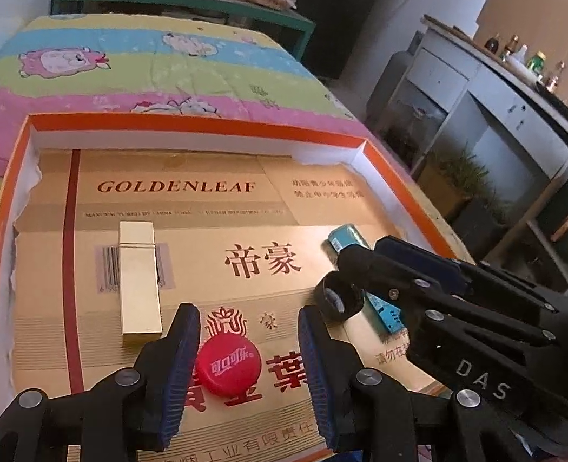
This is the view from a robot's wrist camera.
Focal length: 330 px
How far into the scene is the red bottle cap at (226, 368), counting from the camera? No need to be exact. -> 14 cm.
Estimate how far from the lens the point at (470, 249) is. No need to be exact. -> Around 118 cm.
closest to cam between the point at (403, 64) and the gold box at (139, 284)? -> The gold box at (139, 284), it seems.
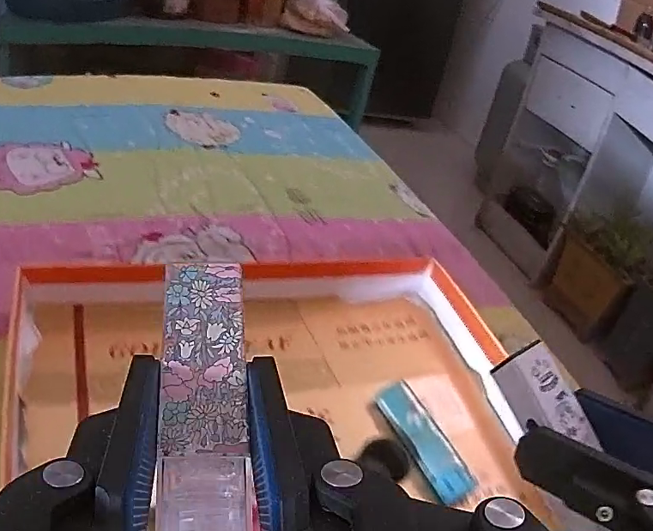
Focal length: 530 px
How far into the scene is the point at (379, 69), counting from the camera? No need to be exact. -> 216 cm.
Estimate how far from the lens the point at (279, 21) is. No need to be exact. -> Around 108 cm.
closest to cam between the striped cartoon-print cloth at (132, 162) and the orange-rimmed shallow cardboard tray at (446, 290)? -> The orange-rimmed shallow cardboard tray, it seems.
